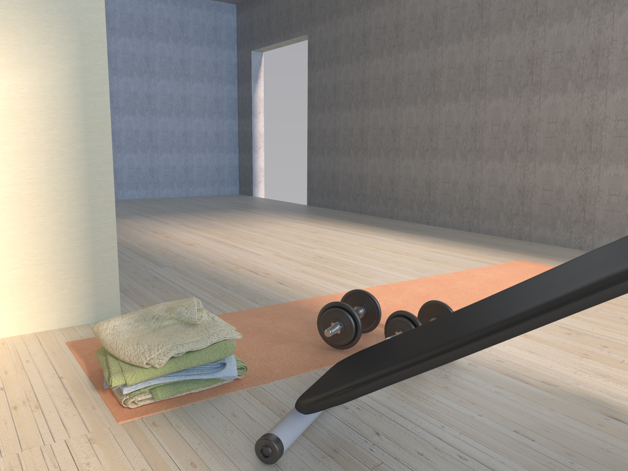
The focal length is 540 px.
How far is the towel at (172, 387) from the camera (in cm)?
174.2
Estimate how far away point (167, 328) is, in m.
1.643
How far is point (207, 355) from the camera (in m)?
1.645
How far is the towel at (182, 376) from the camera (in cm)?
174.2
